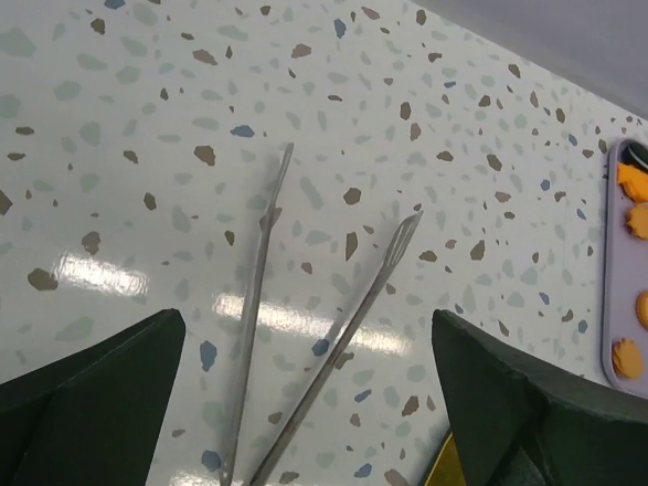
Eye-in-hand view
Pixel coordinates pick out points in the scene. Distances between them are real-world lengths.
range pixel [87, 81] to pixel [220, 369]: 0.243 meters
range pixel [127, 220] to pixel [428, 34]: 0.360 meters
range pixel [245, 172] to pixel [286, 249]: 0.072 meters
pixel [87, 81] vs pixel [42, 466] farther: pixel [87, 81]
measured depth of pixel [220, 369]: 0.320 meters
